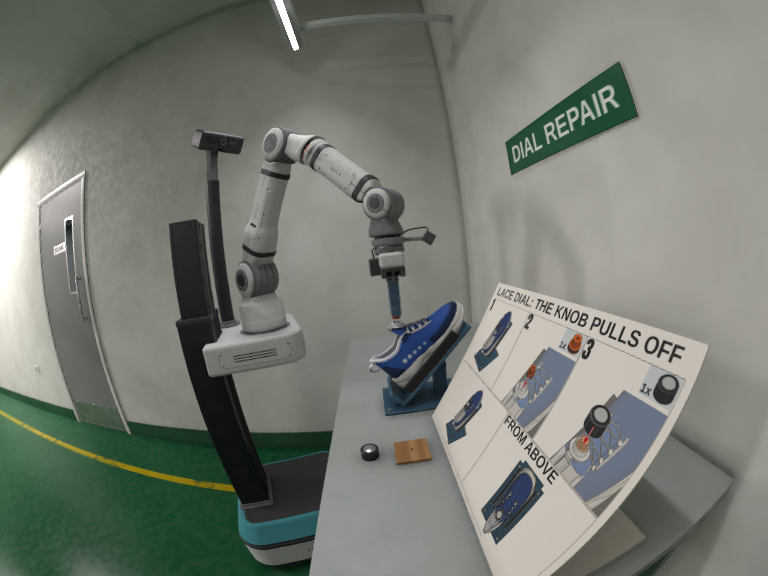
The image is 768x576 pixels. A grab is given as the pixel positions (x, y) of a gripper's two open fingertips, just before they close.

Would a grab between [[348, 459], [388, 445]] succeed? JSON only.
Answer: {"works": true}

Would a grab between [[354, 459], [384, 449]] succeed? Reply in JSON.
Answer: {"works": true}

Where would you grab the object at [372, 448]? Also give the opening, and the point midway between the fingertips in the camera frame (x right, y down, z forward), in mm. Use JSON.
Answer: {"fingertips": [[355, 457], [385, 452]], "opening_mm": 52, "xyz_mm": [-24, 292, 459]}

